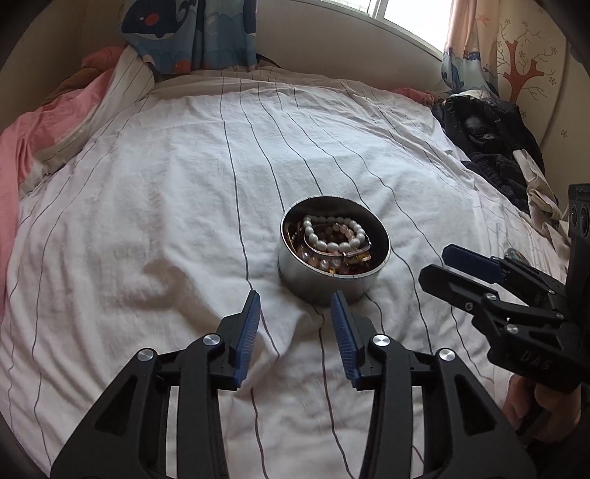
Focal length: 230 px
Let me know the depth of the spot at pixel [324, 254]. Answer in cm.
18.2 cm
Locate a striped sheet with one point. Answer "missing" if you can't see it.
[166, 206]
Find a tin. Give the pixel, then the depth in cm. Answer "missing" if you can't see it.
[333, 247], 18.8 cm
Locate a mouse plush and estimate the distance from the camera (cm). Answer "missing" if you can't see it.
missing
